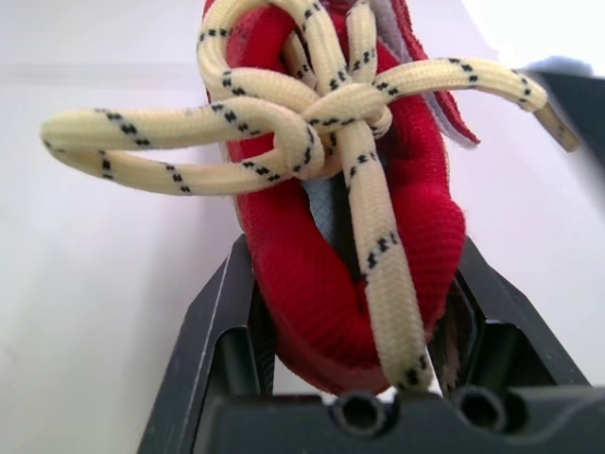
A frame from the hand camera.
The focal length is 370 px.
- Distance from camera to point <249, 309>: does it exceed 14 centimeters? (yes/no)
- No
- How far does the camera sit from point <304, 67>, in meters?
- ~0.07 meters
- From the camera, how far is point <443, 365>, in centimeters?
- ~7 centimeters
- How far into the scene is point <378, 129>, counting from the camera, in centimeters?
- ~7 centimeters
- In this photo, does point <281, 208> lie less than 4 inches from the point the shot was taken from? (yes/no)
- Yes
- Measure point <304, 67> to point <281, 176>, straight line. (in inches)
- ~1 inch
